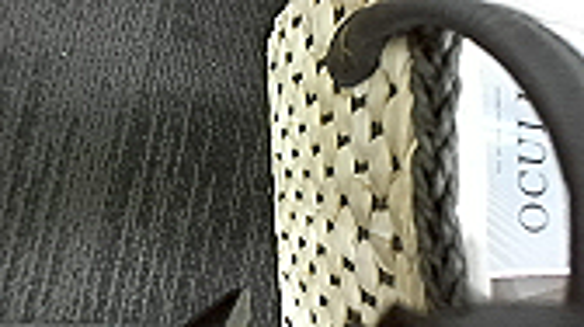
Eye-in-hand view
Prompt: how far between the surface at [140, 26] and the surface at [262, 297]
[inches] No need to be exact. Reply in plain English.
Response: Around 9 inches, point to point.

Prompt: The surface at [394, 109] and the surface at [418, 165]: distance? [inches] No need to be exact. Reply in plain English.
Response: roughly 1 inch

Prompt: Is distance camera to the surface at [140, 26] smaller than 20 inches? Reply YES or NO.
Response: YES.

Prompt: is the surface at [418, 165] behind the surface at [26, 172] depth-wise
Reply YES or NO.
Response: NO.

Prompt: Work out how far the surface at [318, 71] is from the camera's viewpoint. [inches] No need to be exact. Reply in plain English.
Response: Depth: 7 inches.

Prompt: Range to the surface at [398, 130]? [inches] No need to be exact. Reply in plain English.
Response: It's roughly 4 inches from the lens.

